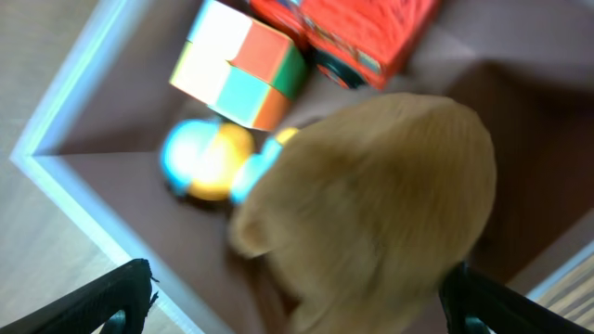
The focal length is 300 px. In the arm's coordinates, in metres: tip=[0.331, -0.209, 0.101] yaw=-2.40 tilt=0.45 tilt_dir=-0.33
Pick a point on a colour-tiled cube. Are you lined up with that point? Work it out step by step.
Colour-tiled cube: pixel (239, 70)
Where the gripper would land: (294, 274)
Error right in the picture ≈ -0.044 m
Error up in the picture ≈ 0.079 m
Picture right, in the arm's axes = (cos(yaw), sin(yaw)) = (cos(-2.40), sin(-2.40)) = (-0.737, -0.675)
Picture up, in the arm's axes = (-sin(yaw), cos(yaw)) = (0.675, -0.737)
Move = error right · picture right + error up · picture up = -0.044 · (-0.737, -0.675) + 0.079 · (0.675, -0.737) = (0.086, -0.029) m
Goal = tip + move = (0.331, -0.209) + (0.086, -0.029) = (0.417, -0.238) m
Distance to move = √(0.086² + (-0.029)²) = 0.091 m
Lined up (within 0.02 m)? 0.091 ≥ 0.02, so no
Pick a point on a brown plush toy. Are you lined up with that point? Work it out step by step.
Brown plush toy: pixel (362, 214)
Where the gripper would land: (294, 274)
Error right in the picture ≈ 0.020 m
Error up in the picture ≈ 0.021 m
Picture right, in the arm's axes = (cos(yaw), sin(yaw)) = (cos(-2.40), sin(-2.40)) = (-0.737, -0.675)
Picture up, in the arm's axes = (-sin(yaw), cos(yaw)) = (0.675, -0.737)
Move = error right · picture right + error up · picture up = 0.020 · (-0.737, -0.675) + 0.021 · (0.675, -0.737) = (-0.001, -0.029) m
Goal = tip + move = (0.331, -0.209) + (-0.001, -0.029) = (0.330, -0.238) m
Distance to move = √((-0.001)² + (-0.029)²) = 0.029 m
Lined up (within 0.02 m)? 0.029 ≥ 0.02, so no
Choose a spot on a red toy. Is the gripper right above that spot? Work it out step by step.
Red toy: pixel (359, 32)
Where the gripper would land: (294, 274)
Error right in the picture ≈ 0.017 m
Error up in the picture ≈ 0.088 m
Picture right, in the arm's axes = (cos(yaw), sin(yaw)) = (cos(-2.40), sin(-2.40)) = (-0.737, -0.675)
Picture up, in the arm's axes = (-sin(yaw), cos(yaw)) = (0.675, -0.737)
Move = error right · picture right + error up · picture up = 0.017 · (-0.737, -0.675) + 0.088 · (0.675, -0.737) = (0.047, -0.076) m
Goal = tip + move = (0.331, -0.209) + (0.047, -0.076) = (0.378, -0.285) m
Distance to move = √(0.047² + (-0.076)²) = 0.089 m
Lined up (within 0.02 m)? 0.089 ≥ 0.02, so no
